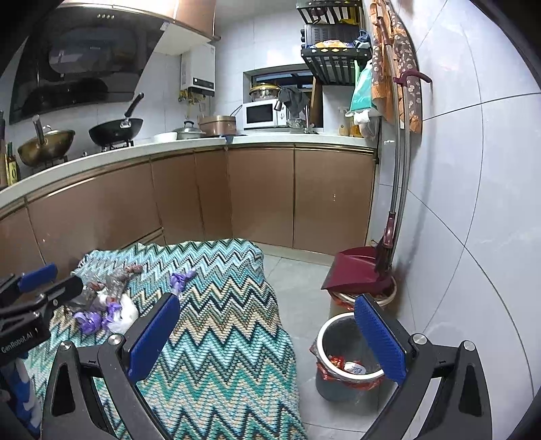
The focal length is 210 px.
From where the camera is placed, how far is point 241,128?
1.69 m

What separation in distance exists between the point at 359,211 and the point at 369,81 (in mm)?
704

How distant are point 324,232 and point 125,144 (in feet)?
4.11

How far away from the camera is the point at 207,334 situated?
314mm

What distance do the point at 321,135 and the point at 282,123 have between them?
66.0 cm

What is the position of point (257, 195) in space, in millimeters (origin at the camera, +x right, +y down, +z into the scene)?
(-61, -254, 1301)

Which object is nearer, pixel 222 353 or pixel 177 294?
pixel 222 353

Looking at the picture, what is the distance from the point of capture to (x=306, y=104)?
1.28 meters

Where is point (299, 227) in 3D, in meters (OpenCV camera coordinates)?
(0.200, -0.052, 1.279)

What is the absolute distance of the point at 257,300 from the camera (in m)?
0.39

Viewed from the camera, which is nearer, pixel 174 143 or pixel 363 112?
pixel 363 112

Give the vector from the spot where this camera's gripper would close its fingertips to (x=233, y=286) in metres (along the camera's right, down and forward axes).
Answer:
(-0.073, 0.071, 0.303)

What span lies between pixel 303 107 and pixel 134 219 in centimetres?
130.9

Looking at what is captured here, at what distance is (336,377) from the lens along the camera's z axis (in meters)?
0.41

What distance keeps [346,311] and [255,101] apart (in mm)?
1778

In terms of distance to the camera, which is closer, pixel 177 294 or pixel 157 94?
pixel 177 294

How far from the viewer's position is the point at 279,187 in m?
1.22

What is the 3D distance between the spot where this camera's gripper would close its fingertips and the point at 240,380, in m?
0.20

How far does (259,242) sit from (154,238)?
0.76 metres

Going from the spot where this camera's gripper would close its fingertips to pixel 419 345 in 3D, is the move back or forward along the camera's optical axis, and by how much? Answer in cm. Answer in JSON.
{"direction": "back", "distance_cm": 7.1}

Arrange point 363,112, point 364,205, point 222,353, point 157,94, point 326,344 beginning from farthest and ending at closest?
point 157,94 > point 364,205 > point 363,112 > point 326,344 > point 222,353

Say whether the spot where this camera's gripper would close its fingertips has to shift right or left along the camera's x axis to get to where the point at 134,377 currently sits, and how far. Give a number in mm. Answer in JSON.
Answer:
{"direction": "left", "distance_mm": 52}

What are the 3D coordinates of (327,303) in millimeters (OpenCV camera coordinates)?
(310, 348, 1007)

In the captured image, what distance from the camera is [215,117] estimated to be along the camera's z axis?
4.711 ft

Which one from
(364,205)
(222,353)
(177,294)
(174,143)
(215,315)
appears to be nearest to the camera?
(222,353)

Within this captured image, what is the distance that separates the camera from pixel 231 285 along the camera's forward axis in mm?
433

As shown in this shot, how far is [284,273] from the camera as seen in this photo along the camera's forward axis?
4.129 ft
